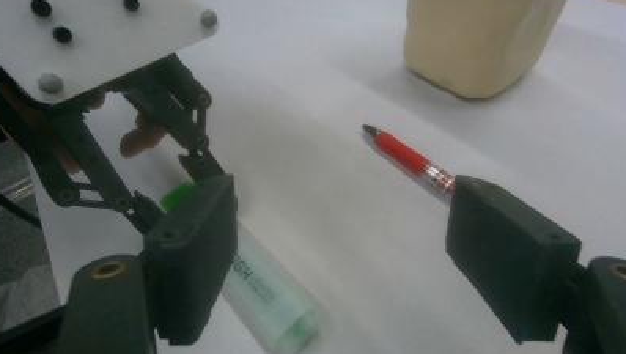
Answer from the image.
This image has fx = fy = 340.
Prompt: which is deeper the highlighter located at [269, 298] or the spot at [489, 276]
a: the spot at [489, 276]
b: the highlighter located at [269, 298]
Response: b

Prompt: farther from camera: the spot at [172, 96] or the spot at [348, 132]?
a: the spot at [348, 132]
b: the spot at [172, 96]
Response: a

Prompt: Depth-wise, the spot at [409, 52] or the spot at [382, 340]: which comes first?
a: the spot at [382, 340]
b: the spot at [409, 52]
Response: a

